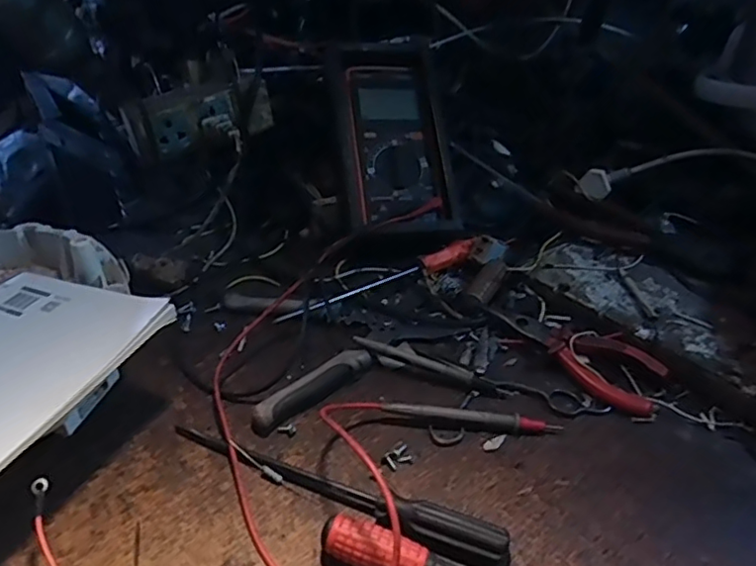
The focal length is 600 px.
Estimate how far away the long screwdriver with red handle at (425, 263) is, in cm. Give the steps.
Edge pixels: (278, 322), (475, 239)
Physical size across the view ~ 18.7 cm
Size in the image = sqrt((475 - 278)**2 + (322 - 239)**2) = 214 px
Distance from the camera = focal length * physical size / size in the image = 600 * 18.7 / 214 = 52.4 cm
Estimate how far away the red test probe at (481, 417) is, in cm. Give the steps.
Edge pixels: (380, 410), (561, 428)
Physical size across the view ~ 12.5 cm
Size in the image = sqrt((561 - 380)**2 + (428 - 410)**2) = 182 px
Distance from the camera = focal length * physical size / size in the image = 600 * 12.5 / 182 = 41.2 cm
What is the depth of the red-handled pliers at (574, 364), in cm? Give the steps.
Edge pixels: (485, 308), (654, 414)
Physical size across the view ~ 15.6 cm
Size in the image = sqrt((654 - 485)**2 + (414 - 308)**2) = 199 px
Distance from the camera = focal length * physical size / size in the image = 600 * 15.6 / 199 = 47.0 cm
